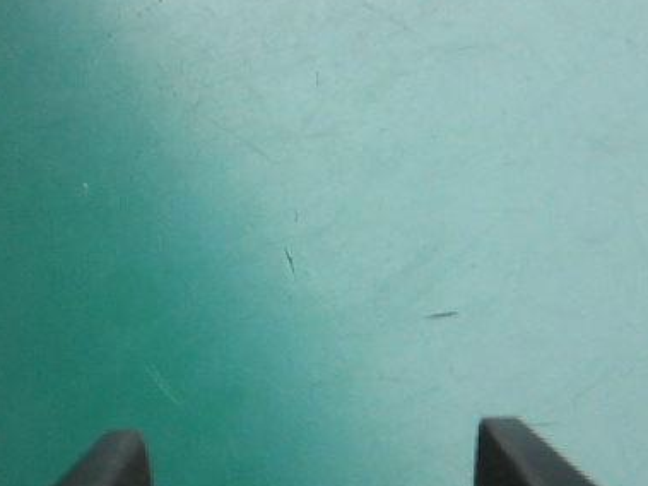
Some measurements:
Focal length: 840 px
(1) Distance from camera: which is greater, the surface at x=380, y=82 or the surface at x=342, y=476?
Solution: surface at x=380, y=82
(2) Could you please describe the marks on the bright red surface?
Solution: The surface is actually teal-green rather than red, and it has a few thin dark and pale marks on it.
(3) From where this photo was taken, how far away is the teal-green bench cover @ x=532, y=151 (centimetres)?
Solution: 26.0
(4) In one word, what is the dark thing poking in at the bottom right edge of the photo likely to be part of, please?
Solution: Gripper
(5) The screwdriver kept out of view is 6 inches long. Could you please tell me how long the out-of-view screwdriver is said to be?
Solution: 6 inches long
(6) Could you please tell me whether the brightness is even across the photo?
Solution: No, the right side looks paler and brighter than the lower left.
(7) Need to know how much deeper the surface at x=375, y=373 is than the surface at x=105, y=454. Use centimetres.
Solution: 13.1
(8) How far does the camera sit from the surface at x=194, y=165 (centimetres)?
Solution: 27.8
